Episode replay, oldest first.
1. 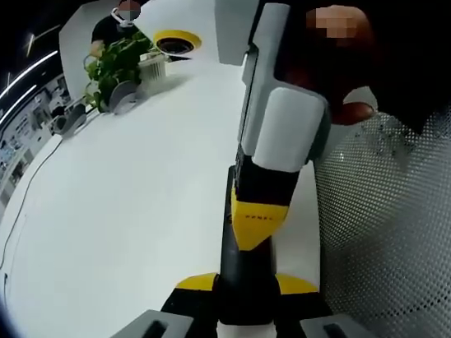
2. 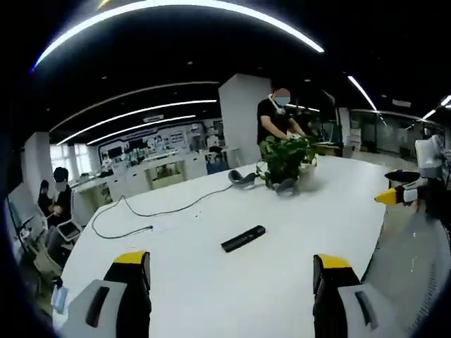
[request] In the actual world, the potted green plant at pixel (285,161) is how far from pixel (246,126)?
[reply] 267.4 cm
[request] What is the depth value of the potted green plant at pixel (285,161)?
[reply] 71.3 cm
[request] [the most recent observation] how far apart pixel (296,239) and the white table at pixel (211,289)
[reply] 27.6 cm
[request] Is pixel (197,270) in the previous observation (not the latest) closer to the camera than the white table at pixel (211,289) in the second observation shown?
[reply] Yes
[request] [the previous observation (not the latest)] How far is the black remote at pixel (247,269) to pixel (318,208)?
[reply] 10.4 cm
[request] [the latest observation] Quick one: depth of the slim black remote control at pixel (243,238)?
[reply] 42.0 cm
